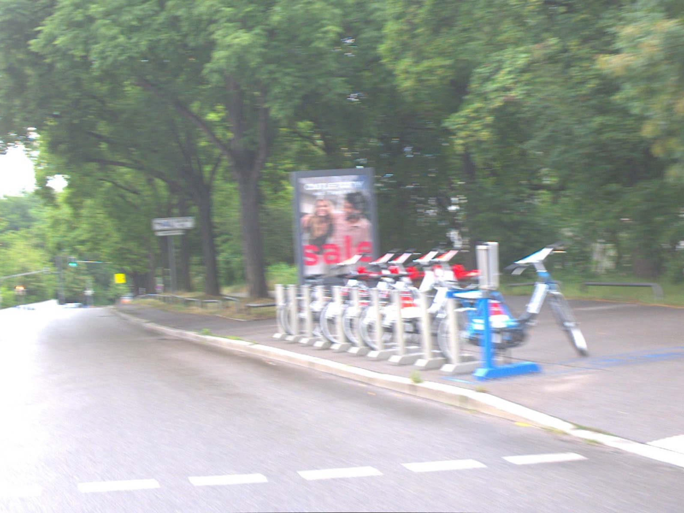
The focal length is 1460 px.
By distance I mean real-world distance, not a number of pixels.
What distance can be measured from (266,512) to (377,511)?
2.10 feet

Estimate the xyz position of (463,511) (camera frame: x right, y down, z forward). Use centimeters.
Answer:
(66, 138, 794)

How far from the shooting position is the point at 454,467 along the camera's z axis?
9.48 metres

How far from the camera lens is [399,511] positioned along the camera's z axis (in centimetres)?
813

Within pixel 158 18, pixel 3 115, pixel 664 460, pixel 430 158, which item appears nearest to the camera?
pixel 664 460

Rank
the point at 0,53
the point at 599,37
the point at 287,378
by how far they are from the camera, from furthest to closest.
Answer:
the point at 0,53
the point at 599,37
the point at 287,378

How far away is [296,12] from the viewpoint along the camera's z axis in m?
24.0

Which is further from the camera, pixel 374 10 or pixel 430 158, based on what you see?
pixel 430 158

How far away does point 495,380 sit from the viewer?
1317 centimetres

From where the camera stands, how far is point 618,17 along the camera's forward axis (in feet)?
68.2

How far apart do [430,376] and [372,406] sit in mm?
892

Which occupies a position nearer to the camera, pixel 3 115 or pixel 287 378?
pixel 287 378

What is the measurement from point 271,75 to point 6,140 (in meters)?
22.4

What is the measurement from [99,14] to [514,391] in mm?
15312

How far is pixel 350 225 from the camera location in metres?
25.1

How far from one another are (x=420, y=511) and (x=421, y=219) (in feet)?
120

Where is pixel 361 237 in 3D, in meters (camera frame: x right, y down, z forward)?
(0.34, -0.32, 25.12)

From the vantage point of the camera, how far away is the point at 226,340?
76.4 ft

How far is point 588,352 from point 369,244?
10997mm

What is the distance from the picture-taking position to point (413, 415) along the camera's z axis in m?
12.5

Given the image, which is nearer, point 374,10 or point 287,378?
point 287,378

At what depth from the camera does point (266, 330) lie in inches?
953

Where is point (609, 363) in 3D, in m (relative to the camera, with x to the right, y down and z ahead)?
(2.57, 1.02, 14.07)
